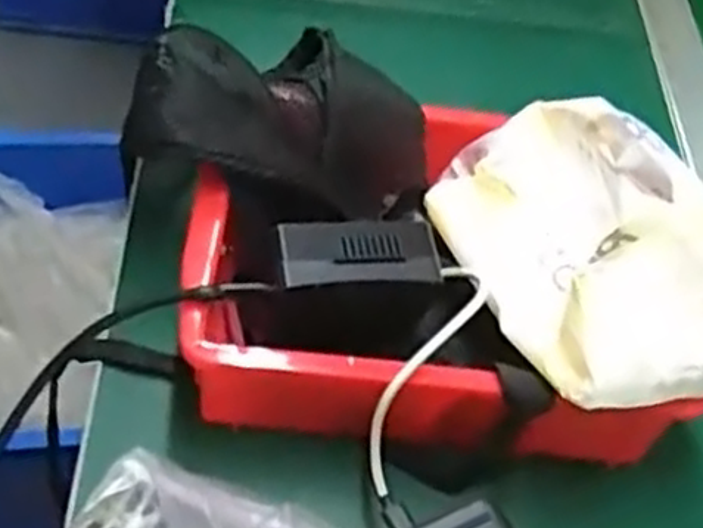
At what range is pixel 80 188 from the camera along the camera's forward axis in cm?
119.6

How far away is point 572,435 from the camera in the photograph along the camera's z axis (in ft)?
1.556

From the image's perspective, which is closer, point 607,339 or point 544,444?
point 607,339

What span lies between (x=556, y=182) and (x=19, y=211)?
75.5 centimetres

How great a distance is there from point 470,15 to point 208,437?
1.278 feet

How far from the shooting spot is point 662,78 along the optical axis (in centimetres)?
69.7

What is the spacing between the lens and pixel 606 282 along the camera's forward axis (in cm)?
40.6

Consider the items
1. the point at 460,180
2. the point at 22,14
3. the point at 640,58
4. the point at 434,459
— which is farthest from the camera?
the point at 22,14

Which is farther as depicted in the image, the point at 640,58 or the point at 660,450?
the point at 640,58

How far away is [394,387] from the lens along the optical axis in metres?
0.419

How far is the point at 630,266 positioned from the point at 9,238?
2.719 ft

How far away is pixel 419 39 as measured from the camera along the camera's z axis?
710 mm

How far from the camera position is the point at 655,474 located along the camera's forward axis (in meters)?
0.486

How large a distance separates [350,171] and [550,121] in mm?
107

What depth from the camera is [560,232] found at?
45.8 cm

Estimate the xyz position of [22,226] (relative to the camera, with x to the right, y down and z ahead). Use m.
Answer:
(-0.362, -0.041, 1.066)

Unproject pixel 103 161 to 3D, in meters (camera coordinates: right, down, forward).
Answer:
(-0.302, -0.125, 1.178)

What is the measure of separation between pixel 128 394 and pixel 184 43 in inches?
7.18

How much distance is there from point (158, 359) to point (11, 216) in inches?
25.67

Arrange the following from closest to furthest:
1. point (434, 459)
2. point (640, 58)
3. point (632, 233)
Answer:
point (632, 233), point (434, 459), point (640, 58)

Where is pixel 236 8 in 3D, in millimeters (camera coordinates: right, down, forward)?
(-80, -178, 672)

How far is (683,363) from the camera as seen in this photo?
40.7cm
